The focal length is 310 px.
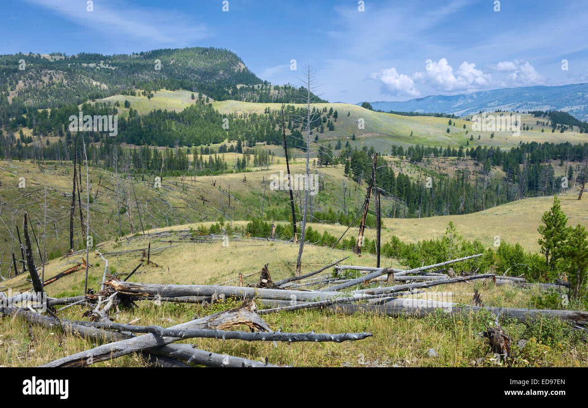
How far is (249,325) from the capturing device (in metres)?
5.54

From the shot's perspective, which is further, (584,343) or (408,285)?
(408,285)

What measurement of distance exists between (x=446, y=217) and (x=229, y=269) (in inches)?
2670

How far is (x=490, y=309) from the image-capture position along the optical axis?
644 centimetres

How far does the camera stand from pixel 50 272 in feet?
110

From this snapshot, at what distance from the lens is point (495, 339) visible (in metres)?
4.97

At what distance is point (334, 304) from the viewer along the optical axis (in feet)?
24.8

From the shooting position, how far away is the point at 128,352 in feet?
14.7

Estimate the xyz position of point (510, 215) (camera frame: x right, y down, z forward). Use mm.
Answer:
(50125, 2666, 72000)

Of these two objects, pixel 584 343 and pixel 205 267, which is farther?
pixel 205 267

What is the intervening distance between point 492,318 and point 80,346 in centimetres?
763

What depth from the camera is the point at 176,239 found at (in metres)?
41.8

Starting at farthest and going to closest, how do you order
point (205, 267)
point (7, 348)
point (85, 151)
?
point (205, 267), point (85, 151), point (7, 348)

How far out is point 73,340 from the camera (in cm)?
558

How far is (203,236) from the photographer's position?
136 feet

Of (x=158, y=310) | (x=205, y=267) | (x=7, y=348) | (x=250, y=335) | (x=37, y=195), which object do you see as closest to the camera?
(x=250, y=335)

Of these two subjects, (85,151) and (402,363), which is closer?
(402,363)

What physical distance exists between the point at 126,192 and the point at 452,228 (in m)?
74.6

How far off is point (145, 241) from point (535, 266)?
4084 centimetres

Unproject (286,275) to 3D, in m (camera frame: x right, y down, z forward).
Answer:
(-0.62, 5.62, 24.59)

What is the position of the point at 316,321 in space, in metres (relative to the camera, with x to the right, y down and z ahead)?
(0.50, 2.60, 6.88)

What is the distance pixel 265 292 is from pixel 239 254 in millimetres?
24796
